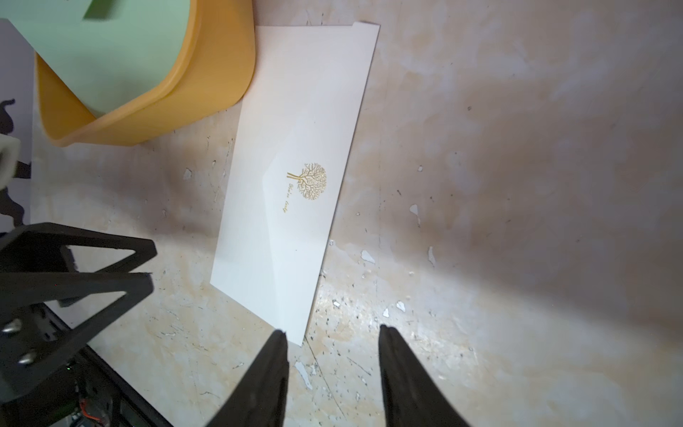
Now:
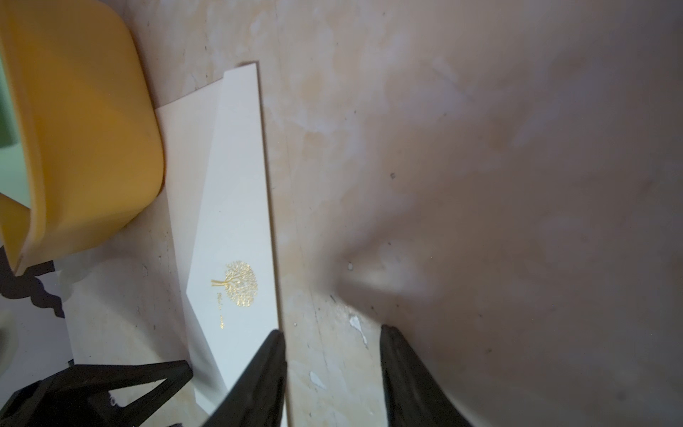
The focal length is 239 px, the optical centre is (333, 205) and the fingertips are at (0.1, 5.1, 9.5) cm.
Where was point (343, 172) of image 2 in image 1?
[431, 103]
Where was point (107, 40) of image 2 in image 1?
out of view
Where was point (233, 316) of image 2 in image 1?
[298, 205]
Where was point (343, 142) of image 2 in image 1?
[436, 82]
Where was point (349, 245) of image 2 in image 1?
[423, 154]
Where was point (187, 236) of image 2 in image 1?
[269, 139]
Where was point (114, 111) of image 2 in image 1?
[236, 14]
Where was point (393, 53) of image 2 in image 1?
[488, 31]
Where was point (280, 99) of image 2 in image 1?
[391, 45]
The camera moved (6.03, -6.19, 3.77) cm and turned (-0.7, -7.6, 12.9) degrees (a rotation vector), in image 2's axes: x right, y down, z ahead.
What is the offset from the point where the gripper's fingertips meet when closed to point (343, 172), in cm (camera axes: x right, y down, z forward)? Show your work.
Same point in image 1: (431, 103)
Lens distortion: small
Corrected for the turn = (431, 103) rotated by (0.7, 7.6, -12.9) degrees = (443, 69)
Parallax in y = 69 - 172 = -103 px
Pixels from centre = 69 - 205 = -136 px
Depth = (focal length · move down - pixels from centre · move ahead) / parallax = (239 · (-6.19) - (-136) · 3.77) / (-103) = (-1479.41 - (-512.72)) / (-103) = -966.69 / (-103) = 9.4 cm
Right of the camera = (x - centre x) · depth / focal length = (343 - 333) · 9.4 / 239 = 0.4 cm
Down from the camera = (y - centre y) · depth / focal length = (172 - 205) · 9.4 / 239 = -1.3 cm
Offset = (right, down, depth) - fingertips = (0.4, -1.3, 9.4) - (0.1, 5.1, 9.5) = (0.3, -6.4, -0.1) cm
If I closed now, would that point be between the fingertips? no
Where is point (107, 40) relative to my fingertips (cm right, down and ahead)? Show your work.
Same point in image 1: out of view, so can't triangulate
Depth by eye ≈ 15.8 cm
Right of the camera ≈ -14.9 cm
Down from the camera ≈ -10.1 cm
Offset = (right, down, depth) - fingertips = (-14.9, -10.1, 15.8) - (0.1, 5.1, 9.5) = (-15.0, -15.2, 6.3) cm
If I closed now, would that point be between the fingertips? no
